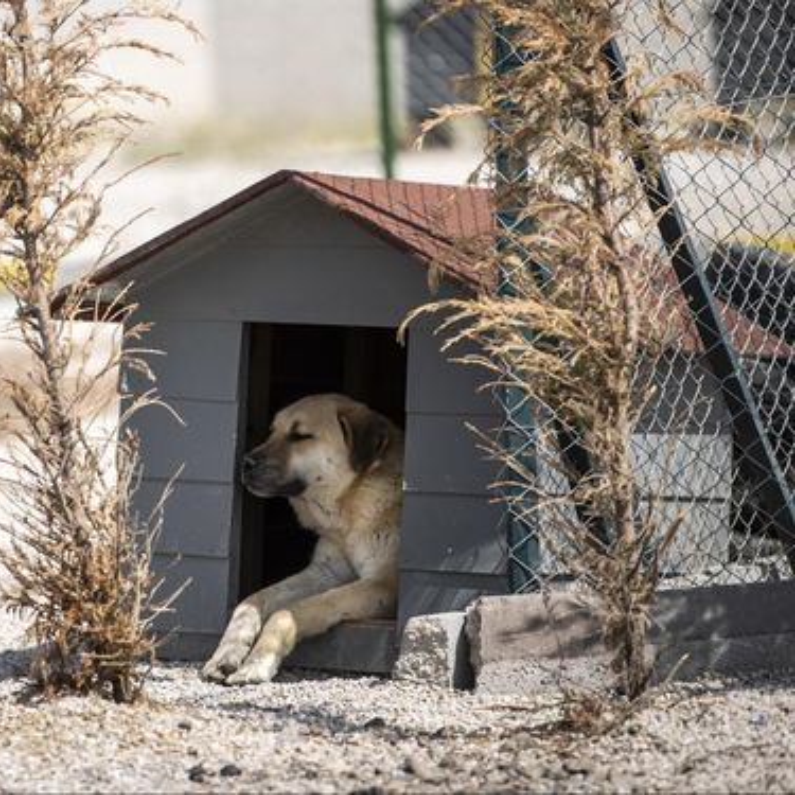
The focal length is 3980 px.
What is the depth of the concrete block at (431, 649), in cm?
1172.7
